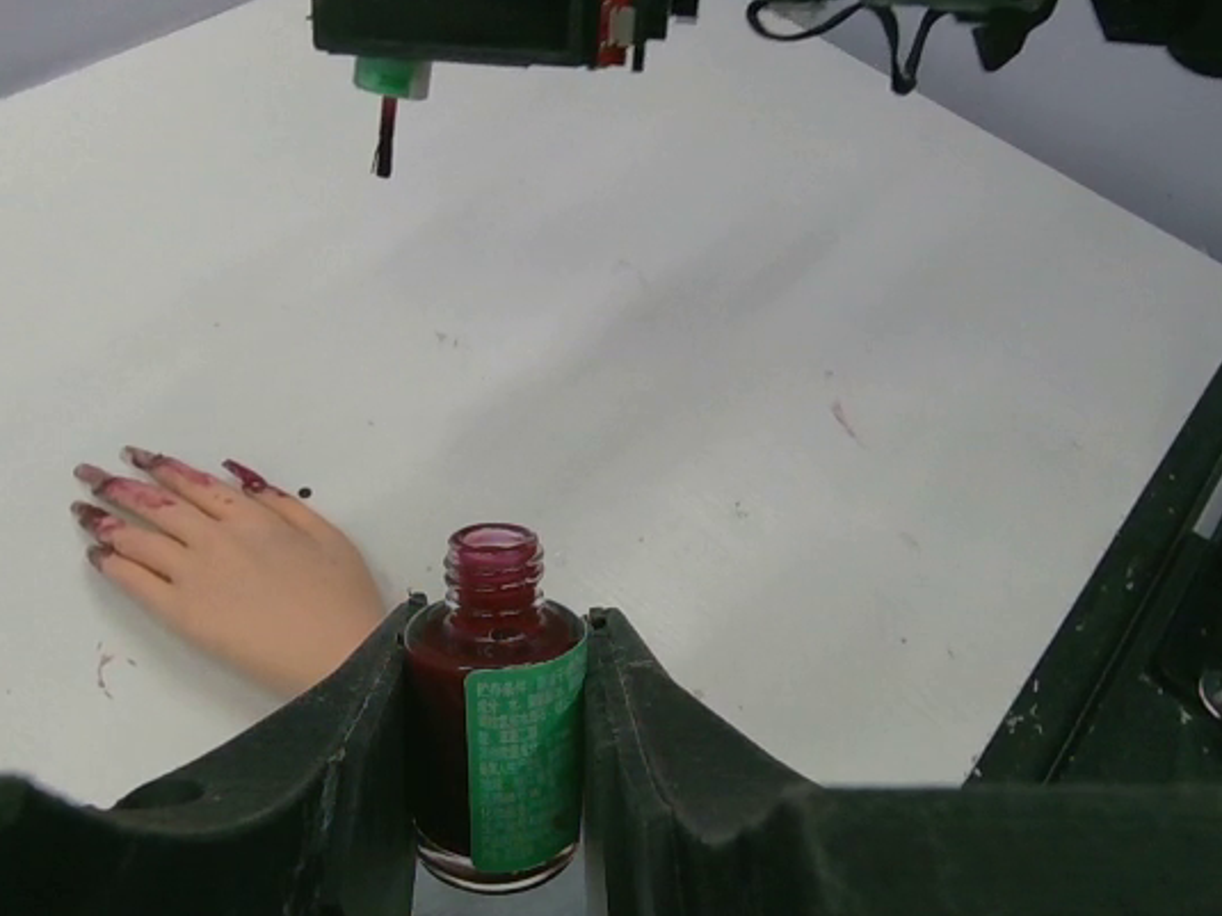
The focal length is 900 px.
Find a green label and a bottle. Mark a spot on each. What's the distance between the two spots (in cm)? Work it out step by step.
Green label: pixel (524, 711), depth ≈ 11.2 cm
Bottle: pixel (496, 654), depth ≈ 11.3 cm
Difference across the image ≈ 0.8 cm
Depth difference = 11.3 − 11.2 = 0.1 cm
Straight-line distance = √(difference across the image² + depth difference²) = √(0.8² + 0.1²) = 0.8 cm
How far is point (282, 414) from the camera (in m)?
0.477
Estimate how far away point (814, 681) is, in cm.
43.2
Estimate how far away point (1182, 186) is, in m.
0.660
